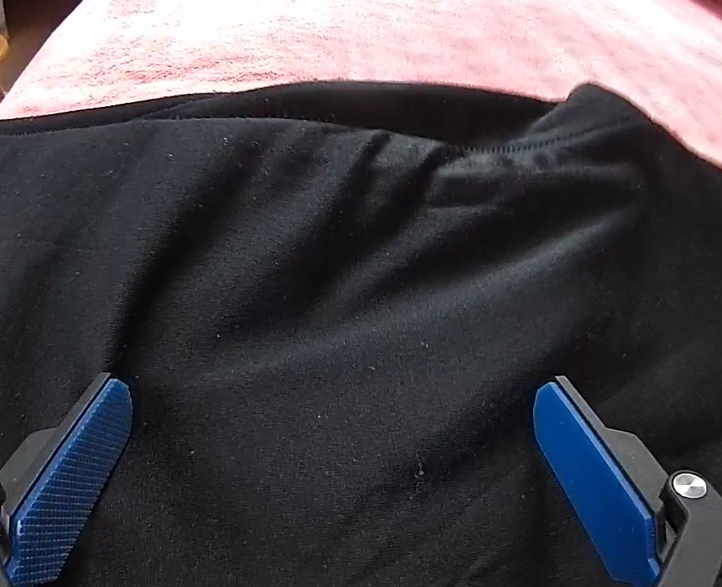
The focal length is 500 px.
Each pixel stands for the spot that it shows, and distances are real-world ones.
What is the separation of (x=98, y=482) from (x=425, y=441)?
0.074 m

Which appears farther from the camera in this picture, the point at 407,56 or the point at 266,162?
the point at 407,56

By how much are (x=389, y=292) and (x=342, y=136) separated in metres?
0.056

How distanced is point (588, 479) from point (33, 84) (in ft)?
0.945

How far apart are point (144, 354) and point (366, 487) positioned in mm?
62

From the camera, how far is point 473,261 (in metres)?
0.147

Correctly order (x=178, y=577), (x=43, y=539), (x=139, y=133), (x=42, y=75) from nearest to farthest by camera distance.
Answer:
(x=43, y=539) < (x=178, y=577) < (x=139, y=133) < (x=42, y=75)

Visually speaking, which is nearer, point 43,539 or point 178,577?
point 43,539

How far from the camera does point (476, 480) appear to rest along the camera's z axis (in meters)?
0.113

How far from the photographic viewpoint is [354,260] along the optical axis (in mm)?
139

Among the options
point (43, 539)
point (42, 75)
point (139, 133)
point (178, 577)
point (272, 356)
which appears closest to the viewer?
point (43, 539)

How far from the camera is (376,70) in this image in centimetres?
23.7

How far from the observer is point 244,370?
0.117 m

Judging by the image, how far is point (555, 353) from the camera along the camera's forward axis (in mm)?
133

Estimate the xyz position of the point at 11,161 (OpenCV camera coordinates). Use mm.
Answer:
(-120, -43, 136)

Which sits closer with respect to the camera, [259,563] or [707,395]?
[259,563]

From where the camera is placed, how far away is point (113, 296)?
0.115 metres

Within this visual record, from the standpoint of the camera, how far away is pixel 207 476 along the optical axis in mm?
102

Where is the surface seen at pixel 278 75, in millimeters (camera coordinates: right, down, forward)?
(-39, -105, 222)

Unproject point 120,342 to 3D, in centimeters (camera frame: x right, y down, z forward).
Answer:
(-5.8, 1.3, 11.1)

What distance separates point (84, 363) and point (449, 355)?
0.092 m

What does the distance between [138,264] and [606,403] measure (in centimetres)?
13.7

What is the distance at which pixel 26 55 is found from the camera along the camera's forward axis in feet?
3.157
